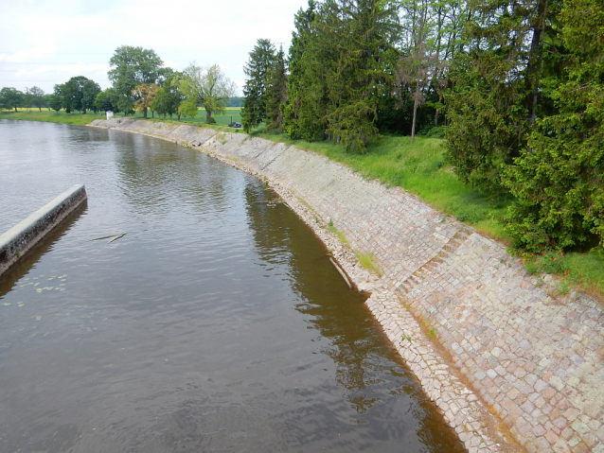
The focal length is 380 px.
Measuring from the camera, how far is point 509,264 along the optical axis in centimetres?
1373

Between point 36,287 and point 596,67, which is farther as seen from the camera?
point 36,287

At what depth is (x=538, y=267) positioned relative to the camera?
12.7 metres

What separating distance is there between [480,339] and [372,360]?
3.62 metres

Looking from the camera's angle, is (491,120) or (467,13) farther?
(467,13)

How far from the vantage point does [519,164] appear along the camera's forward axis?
13992 mm

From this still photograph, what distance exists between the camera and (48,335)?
571 inches

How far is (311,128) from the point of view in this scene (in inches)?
1757

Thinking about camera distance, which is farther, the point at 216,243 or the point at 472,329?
the point at 216,243

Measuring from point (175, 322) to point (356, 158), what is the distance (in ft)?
72.9

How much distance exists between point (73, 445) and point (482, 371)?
459 inches

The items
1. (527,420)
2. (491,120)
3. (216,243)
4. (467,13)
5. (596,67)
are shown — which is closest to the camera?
(527,420)

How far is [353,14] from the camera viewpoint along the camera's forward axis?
107 feet

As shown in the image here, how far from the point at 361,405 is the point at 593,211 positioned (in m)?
9.09

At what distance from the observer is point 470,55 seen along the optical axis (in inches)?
730

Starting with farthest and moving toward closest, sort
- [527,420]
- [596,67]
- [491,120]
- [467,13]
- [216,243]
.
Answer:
[467,13], [216,243], [491,120], [596,67], [527,420]

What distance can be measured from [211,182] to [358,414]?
3394 cm

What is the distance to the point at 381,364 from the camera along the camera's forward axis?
1325 centimetres

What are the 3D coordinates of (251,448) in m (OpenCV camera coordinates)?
(-1.32, 5.79, 10.01)

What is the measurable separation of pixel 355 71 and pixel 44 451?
32822 millimetres

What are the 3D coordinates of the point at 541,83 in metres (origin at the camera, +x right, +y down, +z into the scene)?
(9.64, -5.74, 15.43)

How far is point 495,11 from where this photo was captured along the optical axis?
1708 centimetres

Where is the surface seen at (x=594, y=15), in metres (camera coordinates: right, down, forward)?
(8.80, -6.36, 11.58)
